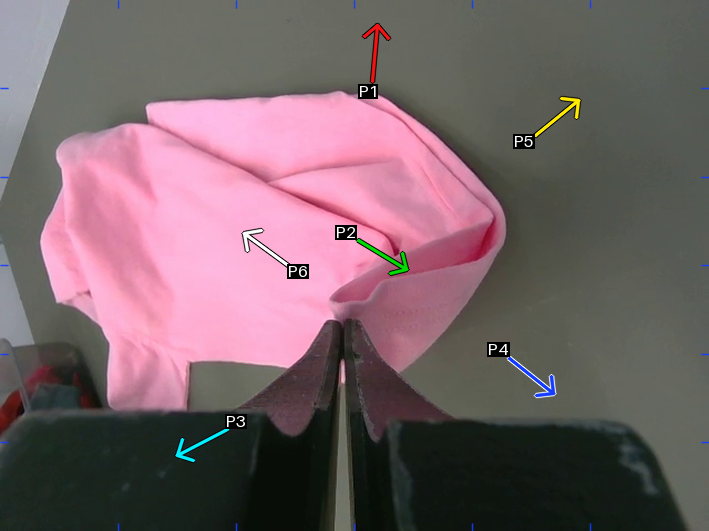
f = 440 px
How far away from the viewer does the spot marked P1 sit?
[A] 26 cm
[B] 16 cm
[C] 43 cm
A
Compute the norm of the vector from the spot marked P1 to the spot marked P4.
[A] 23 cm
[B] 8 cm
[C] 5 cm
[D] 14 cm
A
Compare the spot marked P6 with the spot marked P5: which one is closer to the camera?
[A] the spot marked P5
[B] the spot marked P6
A
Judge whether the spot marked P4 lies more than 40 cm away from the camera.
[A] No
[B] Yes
A
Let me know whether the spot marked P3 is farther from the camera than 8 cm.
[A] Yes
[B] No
B
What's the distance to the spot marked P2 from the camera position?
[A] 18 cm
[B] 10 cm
A
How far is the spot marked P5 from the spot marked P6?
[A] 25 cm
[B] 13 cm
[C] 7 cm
A
